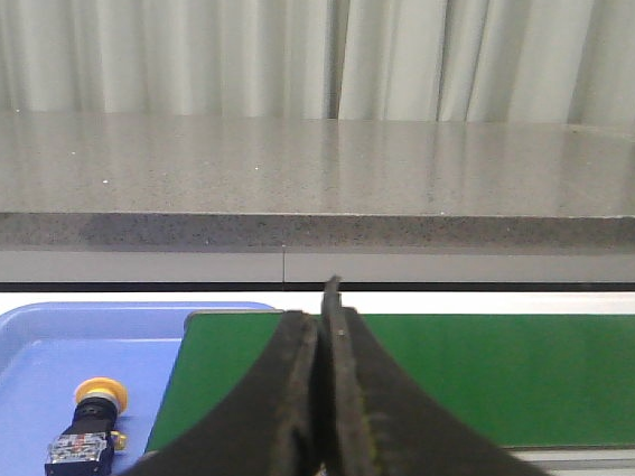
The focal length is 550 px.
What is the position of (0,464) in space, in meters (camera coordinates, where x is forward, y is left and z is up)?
(0.388, 0.218, -0.156)

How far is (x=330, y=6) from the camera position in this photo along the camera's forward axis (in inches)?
43.34

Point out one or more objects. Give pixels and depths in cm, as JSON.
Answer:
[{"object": "green conveyor belt", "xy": [497, 378], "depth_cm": 37.7}, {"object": "button", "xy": [86, 437], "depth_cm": 37.5}, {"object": "blue tray", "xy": [27, 365], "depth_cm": 49.0}]

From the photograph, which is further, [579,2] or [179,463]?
[579,2]

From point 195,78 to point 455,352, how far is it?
93.5 centimetres

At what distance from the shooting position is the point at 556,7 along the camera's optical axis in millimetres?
1117

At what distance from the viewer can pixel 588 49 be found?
116.1 cm

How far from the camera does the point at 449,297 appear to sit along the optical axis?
62.9 cm

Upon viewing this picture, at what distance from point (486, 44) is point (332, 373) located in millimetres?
1187

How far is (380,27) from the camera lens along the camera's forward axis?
1127 mm

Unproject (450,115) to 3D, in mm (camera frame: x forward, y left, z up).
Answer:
(1205, -294, 270)

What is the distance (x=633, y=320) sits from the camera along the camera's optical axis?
44.9 centimetres

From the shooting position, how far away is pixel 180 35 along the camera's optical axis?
44.12 inches

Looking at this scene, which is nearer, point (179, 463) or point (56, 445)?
point (179, 463)

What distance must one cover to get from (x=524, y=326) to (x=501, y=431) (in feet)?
0.429

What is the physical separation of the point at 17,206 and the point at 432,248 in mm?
455

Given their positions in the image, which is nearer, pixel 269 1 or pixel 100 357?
pixel 100 357

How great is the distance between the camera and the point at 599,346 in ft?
1.357
